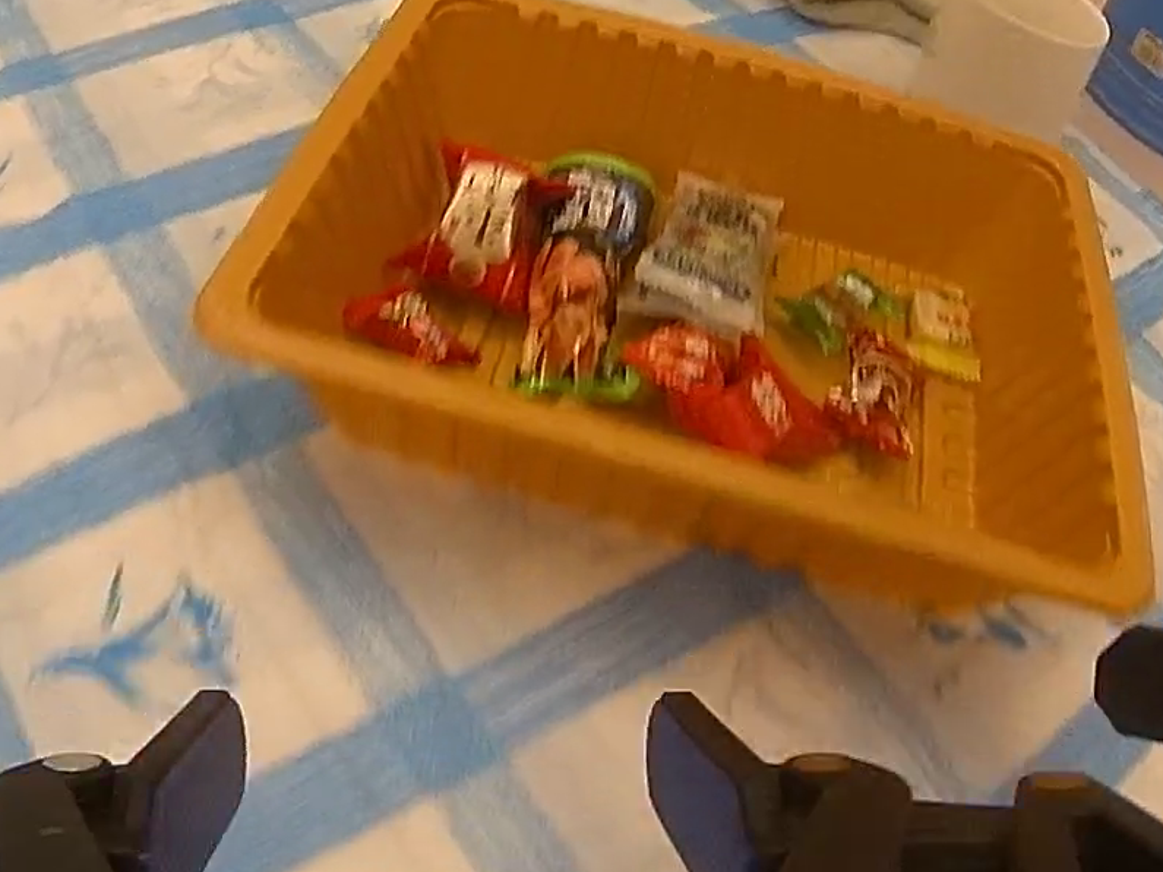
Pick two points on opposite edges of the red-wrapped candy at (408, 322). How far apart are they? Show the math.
Real span ≈ 4.4 cm
Edge pixels: (353, 300), (478, 351)
Span in pixels = sqrt((478 - 353)^2 + (351 - 300)^2) = 135 px
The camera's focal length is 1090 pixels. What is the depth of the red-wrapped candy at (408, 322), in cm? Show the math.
Depth = focal length * real span / span in pixels = 1090 * 4.4 / 135 = 35.5 cm
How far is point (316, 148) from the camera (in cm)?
33.2
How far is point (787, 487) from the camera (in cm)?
26.5
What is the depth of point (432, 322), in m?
0.349
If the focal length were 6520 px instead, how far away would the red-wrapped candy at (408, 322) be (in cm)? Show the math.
Depth = focal length * real span / span in pixels = 6520 * 4.4 / 135 = 212.5 cm
